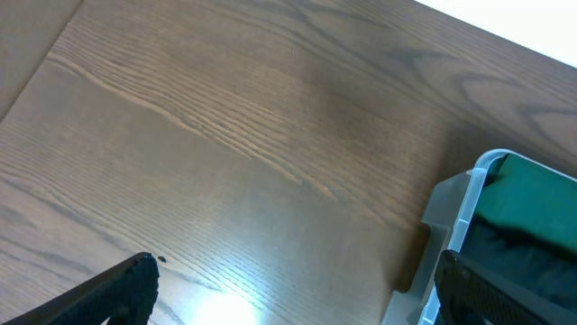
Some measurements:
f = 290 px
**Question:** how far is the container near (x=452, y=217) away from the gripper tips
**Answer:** ~28.2 cm

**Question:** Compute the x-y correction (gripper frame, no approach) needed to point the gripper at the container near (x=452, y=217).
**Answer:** right: 17.5 cm; down: 11.8 cm

